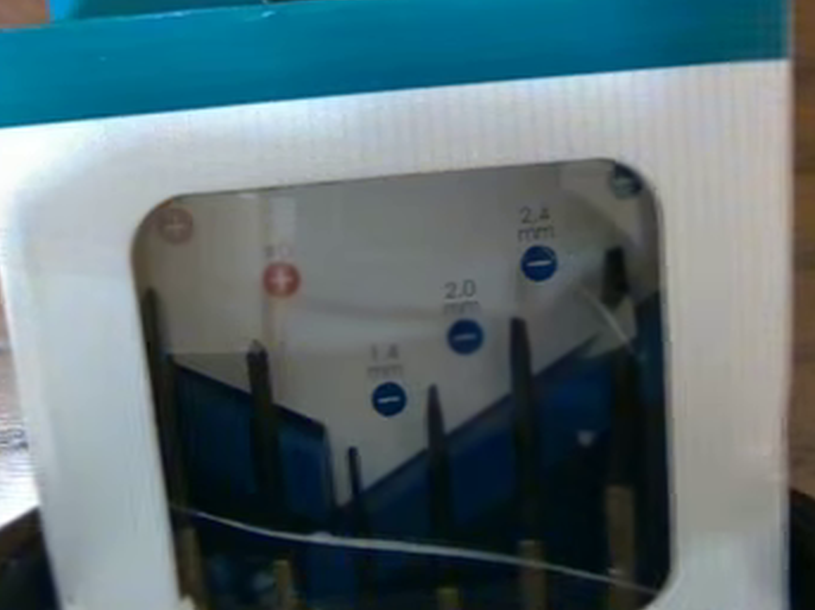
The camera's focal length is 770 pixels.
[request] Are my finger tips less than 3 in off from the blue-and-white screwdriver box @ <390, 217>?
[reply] Yep.
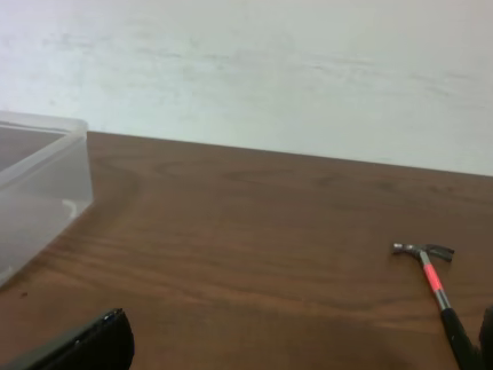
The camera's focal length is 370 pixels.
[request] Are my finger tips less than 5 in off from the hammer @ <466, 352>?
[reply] Nope.
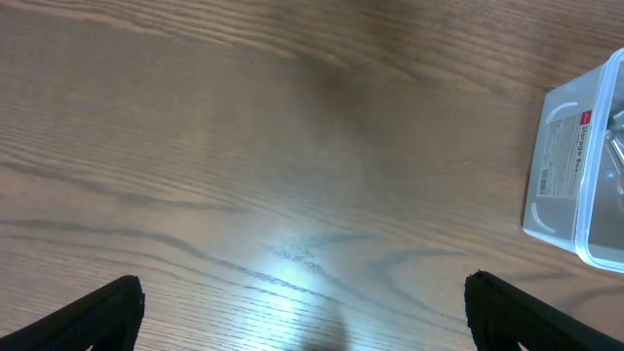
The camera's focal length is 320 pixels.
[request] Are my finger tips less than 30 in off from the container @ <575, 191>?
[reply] Yep.
